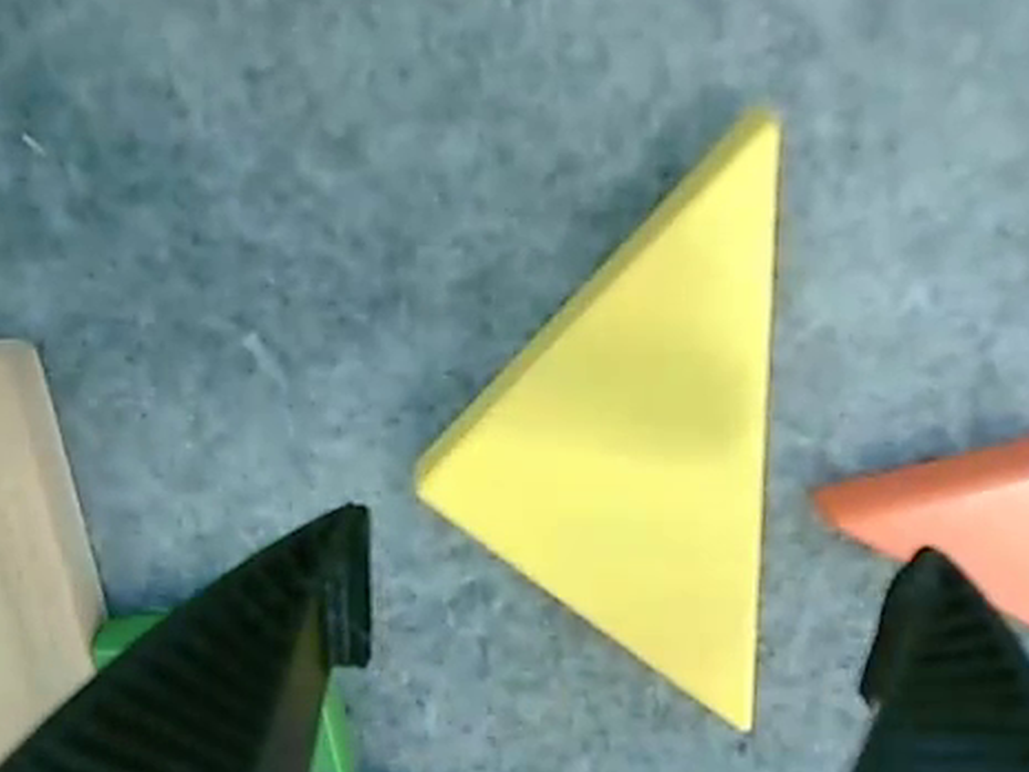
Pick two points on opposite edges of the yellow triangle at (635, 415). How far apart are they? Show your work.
Real size ≈ 4.2 cm
Edges: (469, 408), (767, 421)
Size in the image = sqrt((767 - 469)^2 + (421 - 408)^2) = 298 px
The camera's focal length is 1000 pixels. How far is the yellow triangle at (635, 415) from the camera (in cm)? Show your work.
Distance = focal length * real size / size in the image = 1000 * 4.2 / 298 = 14.1 cm
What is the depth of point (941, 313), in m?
0.141
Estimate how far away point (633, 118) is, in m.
0.132
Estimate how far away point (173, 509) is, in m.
0.157
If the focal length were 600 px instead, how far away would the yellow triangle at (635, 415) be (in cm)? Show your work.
Distance = focal length * real size / size in the image = 600 * 4.2 / 298 = 8.5 cm
